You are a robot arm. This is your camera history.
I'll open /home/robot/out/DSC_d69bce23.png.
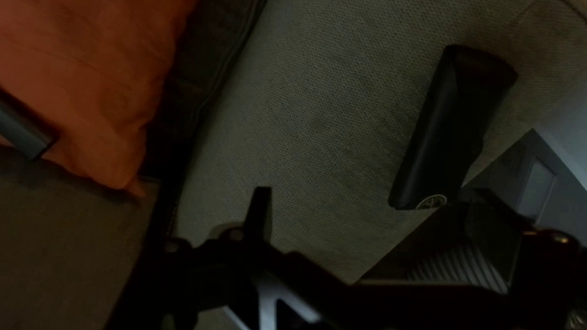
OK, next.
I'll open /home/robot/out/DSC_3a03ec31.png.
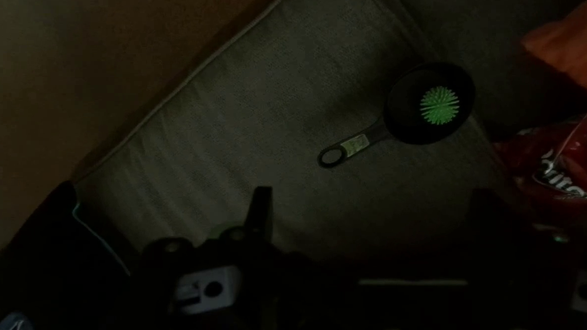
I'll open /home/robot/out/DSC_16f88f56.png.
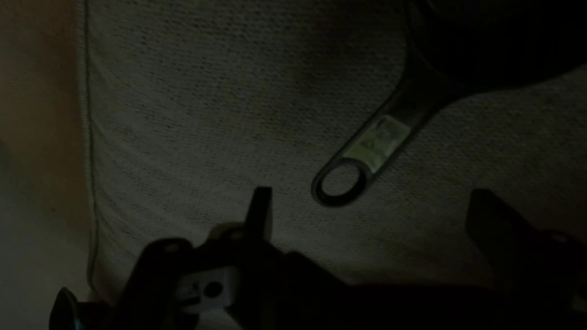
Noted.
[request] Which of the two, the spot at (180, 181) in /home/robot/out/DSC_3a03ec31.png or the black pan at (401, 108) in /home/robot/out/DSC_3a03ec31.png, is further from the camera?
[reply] The spot at (180, 181) in /home/robot/out/DSC_3a03ec31.png.
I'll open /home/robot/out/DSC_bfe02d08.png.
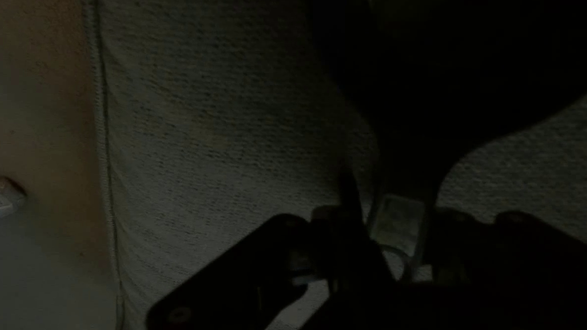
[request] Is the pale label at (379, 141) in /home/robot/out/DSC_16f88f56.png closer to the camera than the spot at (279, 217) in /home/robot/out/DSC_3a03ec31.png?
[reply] Yes.
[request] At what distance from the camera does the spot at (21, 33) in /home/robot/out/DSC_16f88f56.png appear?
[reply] 74.1 centimeters.
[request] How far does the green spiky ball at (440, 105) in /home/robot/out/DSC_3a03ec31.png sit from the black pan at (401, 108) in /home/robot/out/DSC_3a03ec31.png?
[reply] 3.9 centimeters.
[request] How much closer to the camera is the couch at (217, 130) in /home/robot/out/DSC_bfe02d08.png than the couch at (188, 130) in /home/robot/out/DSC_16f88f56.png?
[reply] 5.1 centimeters.
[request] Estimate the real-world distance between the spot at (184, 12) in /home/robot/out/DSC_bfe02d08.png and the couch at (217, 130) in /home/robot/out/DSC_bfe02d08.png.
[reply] 5.2 centimeters.
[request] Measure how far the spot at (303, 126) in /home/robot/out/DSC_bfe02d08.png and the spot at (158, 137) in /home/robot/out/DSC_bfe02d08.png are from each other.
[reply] 7.7 centimeters.
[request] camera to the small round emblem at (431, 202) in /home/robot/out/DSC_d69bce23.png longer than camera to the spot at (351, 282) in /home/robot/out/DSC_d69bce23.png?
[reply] No.
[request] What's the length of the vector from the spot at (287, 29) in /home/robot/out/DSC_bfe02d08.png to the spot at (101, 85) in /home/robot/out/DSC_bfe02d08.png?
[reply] 11.6 centimeters.
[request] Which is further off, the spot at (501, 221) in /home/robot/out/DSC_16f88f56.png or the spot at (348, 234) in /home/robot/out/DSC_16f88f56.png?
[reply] The spot at (348, 234) in /home/robot/out/DSC_16f88f56.png.
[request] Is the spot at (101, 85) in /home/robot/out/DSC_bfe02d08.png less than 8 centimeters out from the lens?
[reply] No.
